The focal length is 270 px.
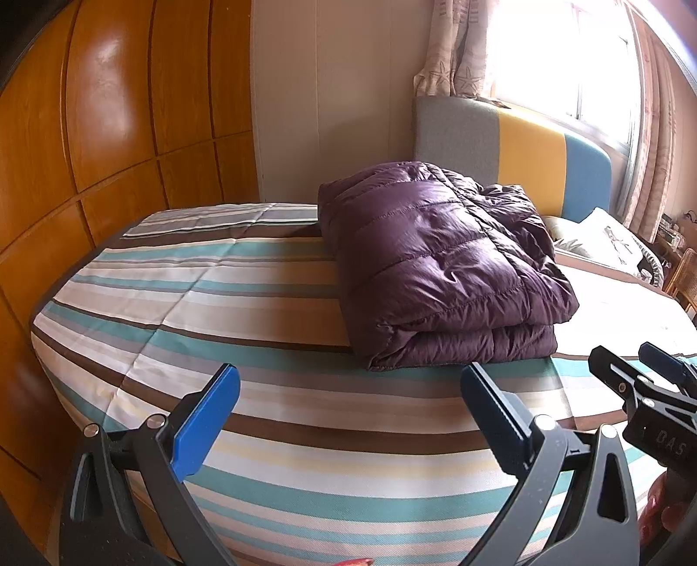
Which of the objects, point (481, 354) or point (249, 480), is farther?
point (481, 354)

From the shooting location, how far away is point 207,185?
40.29 inches

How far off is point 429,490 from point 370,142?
1.36 m

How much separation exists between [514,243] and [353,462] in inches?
8.13

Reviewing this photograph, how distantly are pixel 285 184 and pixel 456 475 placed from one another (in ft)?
5.01

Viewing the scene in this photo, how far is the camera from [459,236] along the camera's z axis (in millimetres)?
176

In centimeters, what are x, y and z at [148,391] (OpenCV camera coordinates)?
(-19.5, 10.0, 19.4)

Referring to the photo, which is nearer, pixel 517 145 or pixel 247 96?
pixel 517 145

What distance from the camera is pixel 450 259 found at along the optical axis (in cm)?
16.6

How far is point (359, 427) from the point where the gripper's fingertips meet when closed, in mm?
84

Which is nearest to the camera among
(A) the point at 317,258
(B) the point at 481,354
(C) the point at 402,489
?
(C) the point at 402,489

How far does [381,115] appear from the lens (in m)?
1.09

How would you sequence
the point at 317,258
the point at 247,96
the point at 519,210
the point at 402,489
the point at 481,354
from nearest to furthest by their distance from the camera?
1. the point at 402,489
2. the point at 481,354
3. the point at 519,210
4. the point at 317,258
5. the point at 247,96

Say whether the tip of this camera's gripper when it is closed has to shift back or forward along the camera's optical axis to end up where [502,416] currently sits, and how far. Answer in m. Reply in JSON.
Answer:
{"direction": "back", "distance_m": 0.058}

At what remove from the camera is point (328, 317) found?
0.930 feet

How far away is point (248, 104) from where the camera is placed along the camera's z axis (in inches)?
44.33

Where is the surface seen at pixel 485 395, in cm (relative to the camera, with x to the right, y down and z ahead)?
(5.2, 4.0, 8.5)

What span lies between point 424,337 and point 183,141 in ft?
3.73

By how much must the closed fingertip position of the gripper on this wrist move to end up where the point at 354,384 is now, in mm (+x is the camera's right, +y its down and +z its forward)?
(6, 44, 83)

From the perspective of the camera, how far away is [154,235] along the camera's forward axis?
51.9cm

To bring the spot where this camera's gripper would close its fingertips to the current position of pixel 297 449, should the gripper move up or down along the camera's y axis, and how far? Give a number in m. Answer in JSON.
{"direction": "down", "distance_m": 0.080}

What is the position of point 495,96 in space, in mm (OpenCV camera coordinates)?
(735, -954, 909)

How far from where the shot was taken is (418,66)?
88.5 centimetres

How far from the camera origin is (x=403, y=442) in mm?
167

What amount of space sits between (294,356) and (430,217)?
17.0cm

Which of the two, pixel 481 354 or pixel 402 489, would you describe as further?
pixel 481 354

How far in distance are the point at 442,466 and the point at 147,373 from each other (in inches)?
11.20
